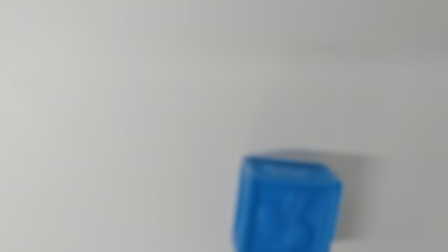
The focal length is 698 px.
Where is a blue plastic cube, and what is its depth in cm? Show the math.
Position in the image: (286, 212)
Endpoints: (237, 207), (336, 219)
Apparent size = √((336 - 237)² + (219 - 207)²) = 100 px
Physical size ≈ 5.8 cm
Depth = focal length × physical size / apparent size = 698 × 5.8 / 100 = 40.5 cm
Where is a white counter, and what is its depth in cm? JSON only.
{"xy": [24, 50], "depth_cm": 42.6}
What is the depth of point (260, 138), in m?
0.442
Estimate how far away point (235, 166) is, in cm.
44.6
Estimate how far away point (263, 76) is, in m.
0.432
